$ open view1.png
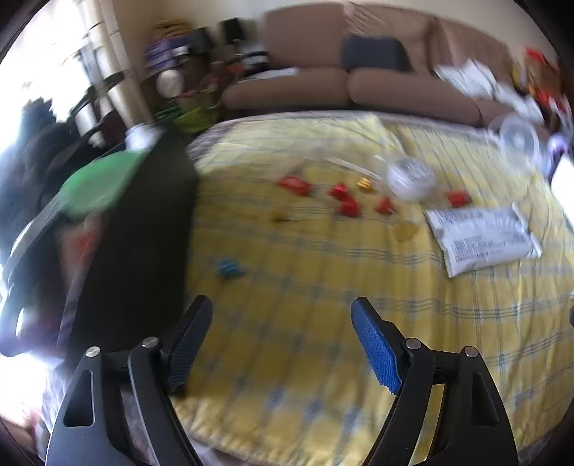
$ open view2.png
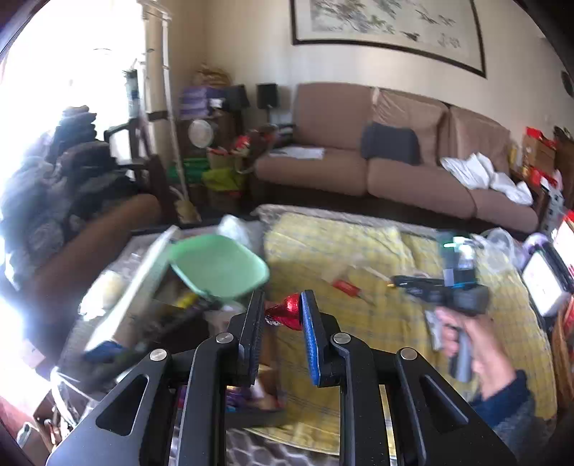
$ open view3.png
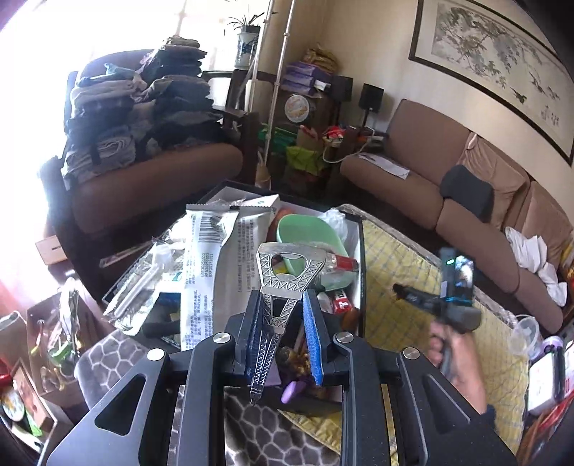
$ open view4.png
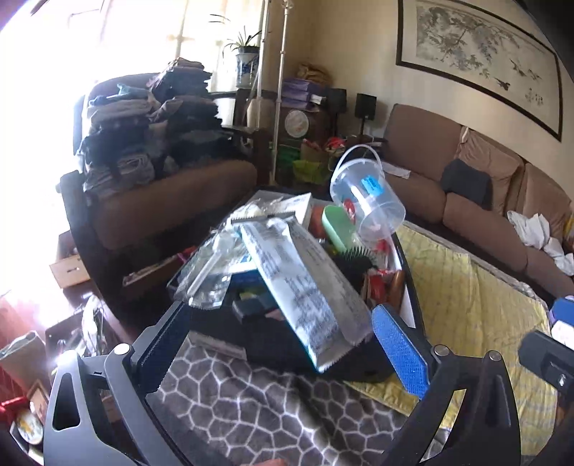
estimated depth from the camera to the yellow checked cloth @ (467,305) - 35.2 cm
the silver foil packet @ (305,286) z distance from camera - 18.6 cm
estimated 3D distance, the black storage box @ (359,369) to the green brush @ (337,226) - 21.3 cm
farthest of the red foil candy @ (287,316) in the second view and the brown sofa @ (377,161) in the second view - The brown sofa
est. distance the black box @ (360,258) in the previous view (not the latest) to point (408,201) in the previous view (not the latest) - 87.3 cm
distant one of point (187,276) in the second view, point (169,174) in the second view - Point (169,174) in the second view
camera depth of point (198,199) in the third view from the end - 157.0 cm
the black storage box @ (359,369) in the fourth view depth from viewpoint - 21.8 cm
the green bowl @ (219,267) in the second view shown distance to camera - 31.4 cm
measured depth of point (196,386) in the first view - 14.1 cm
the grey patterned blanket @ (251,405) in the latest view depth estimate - 20.9 cm
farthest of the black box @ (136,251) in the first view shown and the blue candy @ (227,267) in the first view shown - The blue candy
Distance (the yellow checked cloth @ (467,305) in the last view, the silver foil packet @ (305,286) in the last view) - 44.5 cm
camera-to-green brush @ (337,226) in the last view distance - 34.0 cm
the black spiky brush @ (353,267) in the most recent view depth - 25.7 cm
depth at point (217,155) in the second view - 137.8 cm
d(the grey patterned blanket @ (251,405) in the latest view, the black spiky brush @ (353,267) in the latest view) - 21.2 cm
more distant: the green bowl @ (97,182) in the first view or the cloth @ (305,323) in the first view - The green bowl
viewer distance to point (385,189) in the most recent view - 31.9 cm
